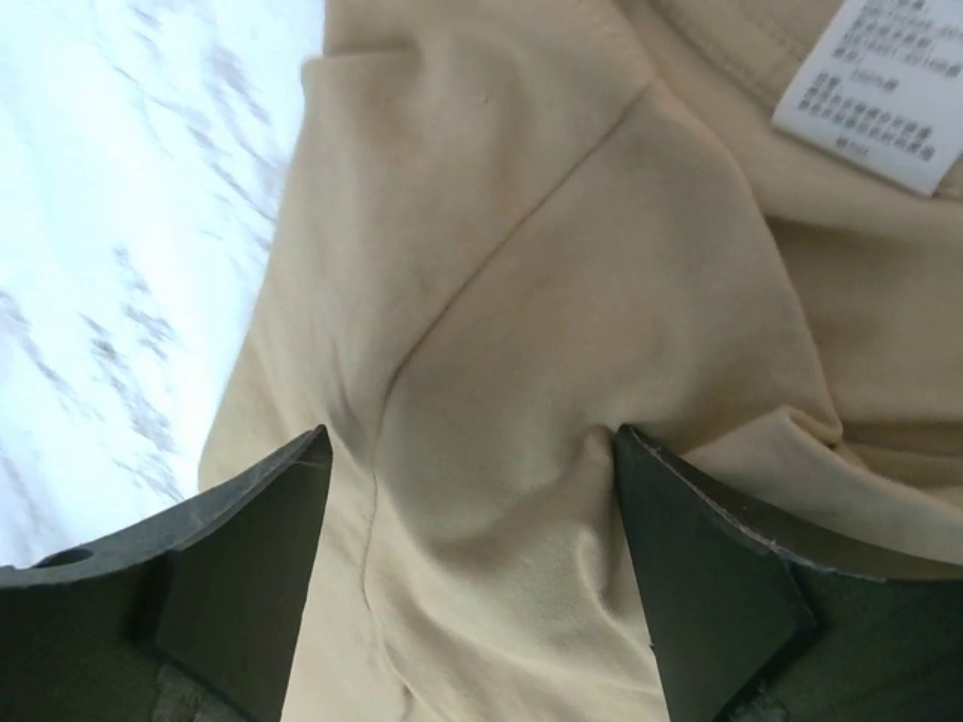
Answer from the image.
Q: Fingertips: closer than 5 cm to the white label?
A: No.
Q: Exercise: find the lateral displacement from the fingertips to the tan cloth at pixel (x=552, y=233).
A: Just about 1.9 cm right.
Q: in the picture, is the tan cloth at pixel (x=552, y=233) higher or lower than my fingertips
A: In the picture, the tan cloth at pixel (x=552, y=233) appears higher than the fingertips.
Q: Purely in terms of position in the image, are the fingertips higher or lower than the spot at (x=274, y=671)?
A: The fingertips are higher in the image.
